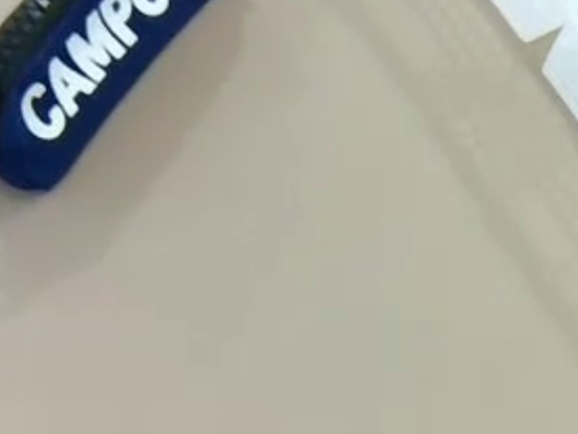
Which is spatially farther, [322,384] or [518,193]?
[518,193]

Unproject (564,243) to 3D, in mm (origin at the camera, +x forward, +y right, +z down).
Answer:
(461, 175, 15)

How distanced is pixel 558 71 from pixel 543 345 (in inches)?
7.36

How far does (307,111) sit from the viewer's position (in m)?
0.476

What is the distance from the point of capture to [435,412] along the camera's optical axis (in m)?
0.418

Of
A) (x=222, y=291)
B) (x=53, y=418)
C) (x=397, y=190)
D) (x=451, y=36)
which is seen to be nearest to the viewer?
(x=53, y=418)

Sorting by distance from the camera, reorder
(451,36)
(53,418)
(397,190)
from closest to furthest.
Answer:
(53,418) → (397,190) → (451,36)

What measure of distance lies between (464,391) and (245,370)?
0.128 meters

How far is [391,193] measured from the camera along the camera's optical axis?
0.462 meters

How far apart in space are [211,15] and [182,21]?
0.022 metres

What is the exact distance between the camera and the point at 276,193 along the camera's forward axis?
0.456 m

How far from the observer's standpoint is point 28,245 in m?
0.432

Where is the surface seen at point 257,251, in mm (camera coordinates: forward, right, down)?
(442, -18, 20)

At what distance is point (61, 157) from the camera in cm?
43.7

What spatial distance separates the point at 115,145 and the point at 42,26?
0.101m

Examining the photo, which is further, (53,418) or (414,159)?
(414,159)

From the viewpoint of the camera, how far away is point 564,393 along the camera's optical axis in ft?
1.401

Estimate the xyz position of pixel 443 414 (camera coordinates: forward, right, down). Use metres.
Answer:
(0.418, 0.088, 0.113)

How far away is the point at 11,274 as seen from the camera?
425 millimetres

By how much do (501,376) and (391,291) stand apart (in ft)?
0.274

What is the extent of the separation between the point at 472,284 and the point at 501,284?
0.019m

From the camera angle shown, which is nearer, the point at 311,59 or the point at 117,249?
the point at 117,249

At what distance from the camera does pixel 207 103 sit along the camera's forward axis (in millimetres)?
472
